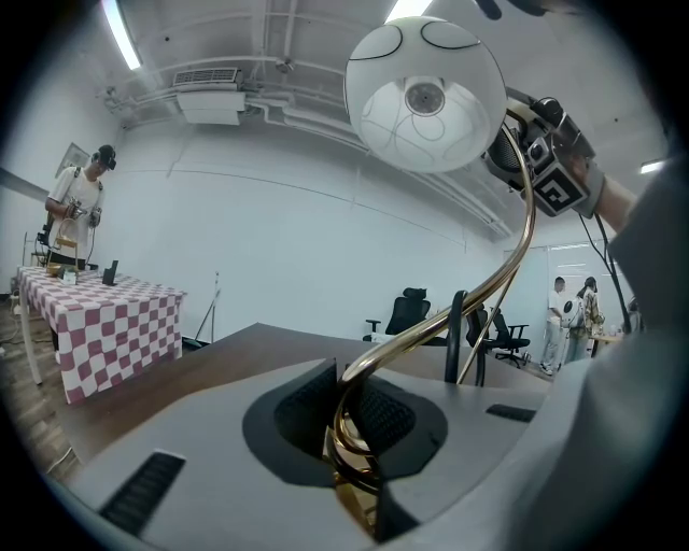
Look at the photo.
the spot at (451, 194) depth from viewpoint (meters): 2.04
the spot at (425, 246) camera range (meters): 2.34
depth of the spot at (421, 248) (meters): 2.31
